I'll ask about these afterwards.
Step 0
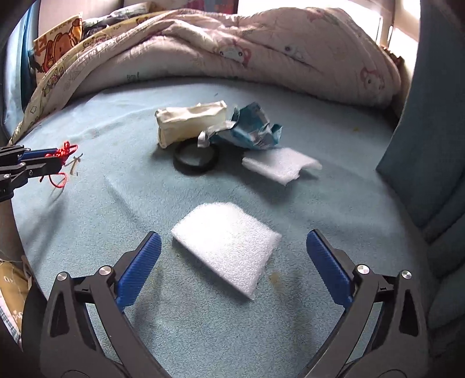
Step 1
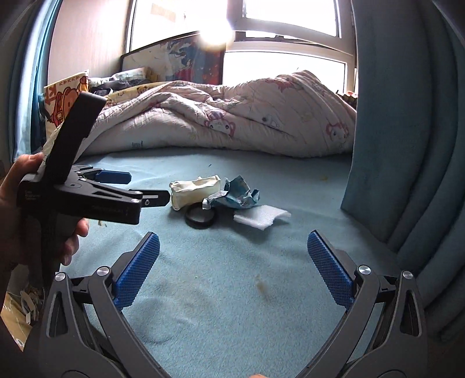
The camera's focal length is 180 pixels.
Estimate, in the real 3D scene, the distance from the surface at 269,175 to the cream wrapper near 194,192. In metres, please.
Around 0.194 metres, point to point.
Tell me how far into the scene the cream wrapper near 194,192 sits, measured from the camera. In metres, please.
The cream wrapper near 194,192 sits about 0.281 metres away.
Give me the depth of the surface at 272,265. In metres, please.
0.195 metres, roughly.
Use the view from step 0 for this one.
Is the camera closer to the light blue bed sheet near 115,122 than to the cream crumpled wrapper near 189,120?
No.
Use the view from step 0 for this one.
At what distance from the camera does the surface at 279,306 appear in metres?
It's about 0.099 metres away.
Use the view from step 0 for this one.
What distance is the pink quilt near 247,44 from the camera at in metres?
Approximately 0.329 metres.
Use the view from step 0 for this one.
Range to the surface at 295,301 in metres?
I'd estimate 0.100 metres.
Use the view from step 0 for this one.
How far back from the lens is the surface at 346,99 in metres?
About 0.338 metres from the camera.
